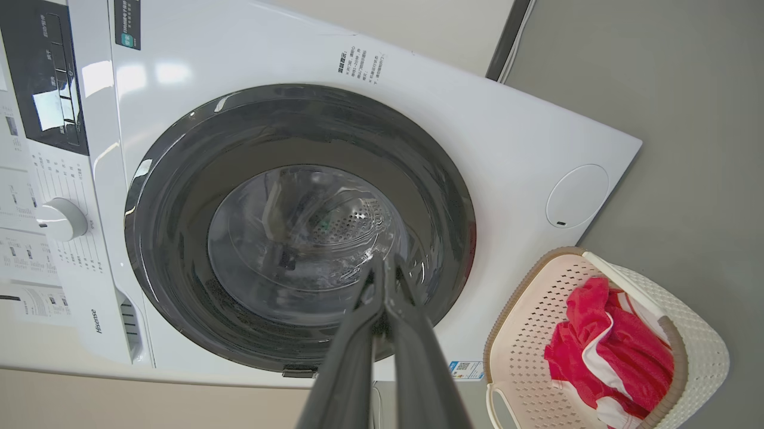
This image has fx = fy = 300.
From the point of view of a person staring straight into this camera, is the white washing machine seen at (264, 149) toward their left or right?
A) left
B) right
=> B
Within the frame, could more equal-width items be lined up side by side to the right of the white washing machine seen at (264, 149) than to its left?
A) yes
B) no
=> A
